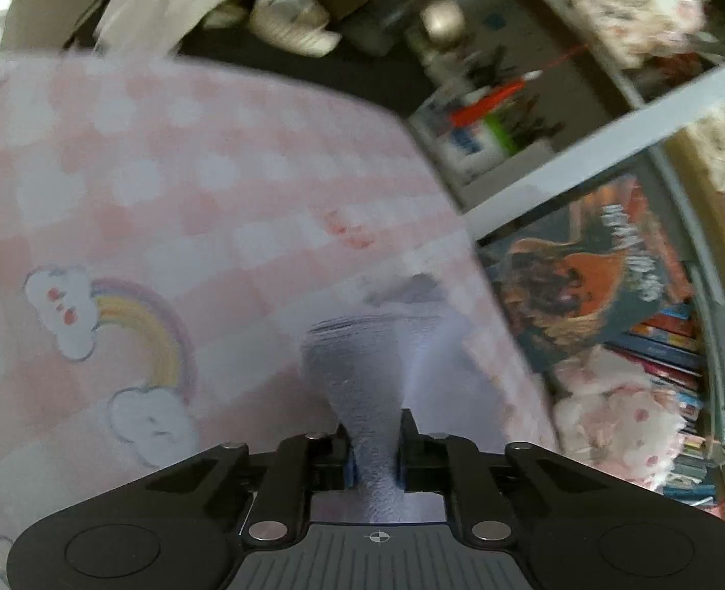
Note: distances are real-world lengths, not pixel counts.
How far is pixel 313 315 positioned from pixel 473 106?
39.6 centimetres

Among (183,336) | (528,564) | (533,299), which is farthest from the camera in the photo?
(533,299)

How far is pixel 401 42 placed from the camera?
438 mm

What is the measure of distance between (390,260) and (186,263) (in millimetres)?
168

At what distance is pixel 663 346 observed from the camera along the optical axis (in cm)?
42.9

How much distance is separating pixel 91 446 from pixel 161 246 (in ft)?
0.31

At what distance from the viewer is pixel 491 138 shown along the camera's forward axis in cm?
48.5

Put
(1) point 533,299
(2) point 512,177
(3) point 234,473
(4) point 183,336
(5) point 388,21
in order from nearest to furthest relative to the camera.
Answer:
1. (3) point 234,473
2. (4) point 183,336
3. (5) point 388,21
4. (1) point 533,299
5. (2) point 512,177

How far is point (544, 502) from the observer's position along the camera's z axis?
6.1 centimetres

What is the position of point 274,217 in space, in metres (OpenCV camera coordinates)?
(-0.053, -0.047, 0.224)

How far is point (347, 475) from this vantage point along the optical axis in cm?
9.1

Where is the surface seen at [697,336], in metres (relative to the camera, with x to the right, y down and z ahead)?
(0.488, 0.049, 0.395)

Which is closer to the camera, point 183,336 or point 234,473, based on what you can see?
point 234,473

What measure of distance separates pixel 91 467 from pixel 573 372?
482 millimetres

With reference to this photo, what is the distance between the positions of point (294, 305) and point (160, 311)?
7.6 centimetres

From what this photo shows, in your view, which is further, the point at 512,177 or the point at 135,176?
the point at 512,177

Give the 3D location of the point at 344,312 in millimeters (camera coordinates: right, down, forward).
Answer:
(-11, 10, 232)

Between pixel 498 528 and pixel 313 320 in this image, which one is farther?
pixel 313 320

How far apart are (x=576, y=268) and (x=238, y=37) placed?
0.42 m

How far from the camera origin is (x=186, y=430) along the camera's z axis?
5.20 inches

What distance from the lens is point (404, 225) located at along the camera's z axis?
0.34 m

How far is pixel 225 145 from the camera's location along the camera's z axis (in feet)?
0.71

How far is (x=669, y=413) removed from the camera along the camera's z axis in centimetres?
33.1
